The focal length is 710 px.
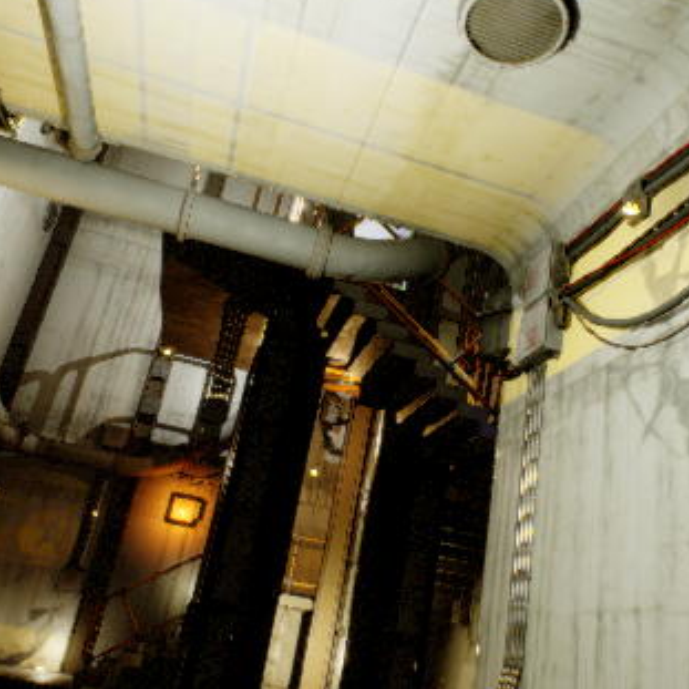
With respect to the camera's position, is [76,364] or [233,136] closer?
[233,136]

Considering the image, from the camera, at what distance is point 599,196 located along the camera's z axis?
20.8 ft

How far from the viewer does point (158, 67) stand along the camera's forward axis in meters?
6.33

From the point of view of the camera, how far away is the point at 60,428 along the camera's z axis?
17.9m

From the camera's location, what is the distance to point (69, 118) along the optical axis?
6805 mm

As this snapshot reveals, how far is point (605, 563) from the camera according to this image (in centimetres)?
486

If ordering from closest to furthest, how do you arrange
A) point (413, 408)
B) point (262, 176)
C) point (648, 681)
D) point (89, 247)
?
point (648, 681), point (262, 176), point (413, 408), point (89, 247)

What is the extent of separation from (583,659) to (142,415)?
15.2 meters

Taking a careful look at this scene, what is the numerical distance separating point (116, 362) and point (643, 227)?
15.7m

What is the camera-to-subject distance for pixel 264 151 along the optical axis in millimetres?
7131

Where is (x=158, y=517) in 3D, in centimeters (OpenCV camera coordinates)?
(-456, 429, 1769)

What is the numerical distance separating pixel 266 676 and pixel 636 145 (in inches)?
533

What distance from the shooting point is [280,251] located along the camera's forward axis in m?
7.83

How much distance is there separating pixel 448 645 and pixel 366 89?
531 inches

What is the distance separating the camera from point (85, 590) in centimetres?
1658

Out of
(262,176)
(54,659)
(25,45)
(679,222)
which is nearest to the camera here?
(679,222)

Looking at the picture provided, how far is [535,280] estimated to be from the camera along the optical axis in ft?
22.6

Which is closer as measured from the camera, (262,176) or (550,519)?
(550,519)

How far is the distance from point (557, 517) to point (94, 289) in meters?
16.3

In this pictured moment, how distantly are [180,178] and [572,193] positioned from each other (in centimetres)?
1635

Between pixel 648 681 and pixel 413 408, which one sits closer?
pixel 648 681

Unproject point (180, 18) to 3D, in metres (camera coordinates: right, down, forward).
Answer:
(-1.29, -2.59, 5.76)

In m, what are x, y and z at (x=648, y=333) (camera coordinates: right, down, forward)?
(2.23, -0.08, 5.08)
